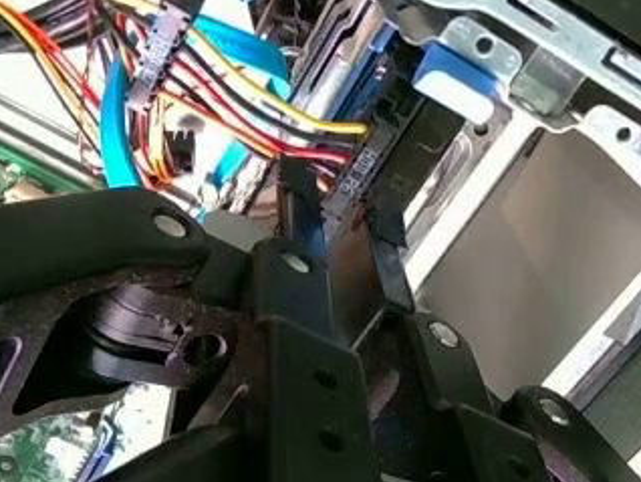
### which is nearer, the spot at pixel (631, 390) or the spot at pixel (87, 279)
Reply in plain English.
The spot at pixel (87, 279), it seems.

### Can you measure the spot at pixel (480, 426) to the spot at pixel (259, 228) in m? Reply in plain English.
They're about 0.055 m apart.

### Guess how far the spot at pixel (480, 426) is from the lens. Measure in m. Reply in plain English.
Its depth is about 0.099 m.

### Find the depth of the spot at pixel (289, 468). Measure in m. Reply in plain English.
I'd estimate 0.075 m.

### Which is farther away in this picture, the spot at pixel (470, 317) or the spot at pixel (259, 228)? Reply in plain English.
The spot at pixel (470, 317) is the farther one.

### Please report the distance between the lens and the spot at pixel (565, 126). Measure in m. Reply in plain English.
Depth: 0.174 m.

